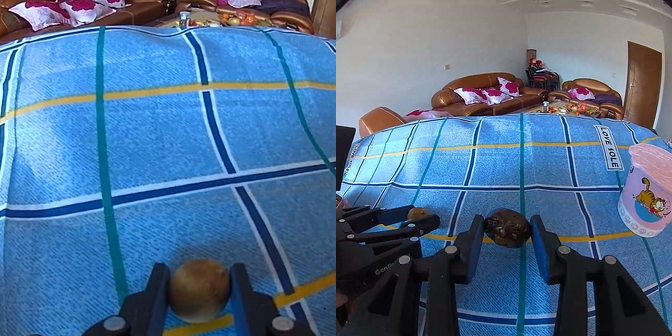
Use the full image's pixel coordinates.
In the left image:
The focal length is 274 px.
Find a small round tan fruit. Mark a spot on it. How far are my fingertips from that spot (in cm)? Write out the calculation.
Where the fingertips would meet: at (198, 274), depth ≈ 13.1 cm
Small round tan fruit: at (199, 289), depth ≈ 10.3 cm
Ahead = object depth − fingertip depth = 10.3 − 13.1 = -2.8 cm
Right of the fingertips ≈ 0.0 cm
Down from the fingertips ≈ -0.1 cm
Total distance = √(ahead² + right² + down²) = √((-2.8)² + 0.0² + (-0.1)²) = 2.8 cm
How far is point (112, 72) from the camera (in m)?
0.180
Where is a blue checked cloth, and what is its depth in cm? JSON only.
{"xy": [162, 148], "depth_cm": 17.2}
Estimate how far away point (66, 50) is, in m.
0.176
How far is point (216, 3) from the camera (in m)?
2.413
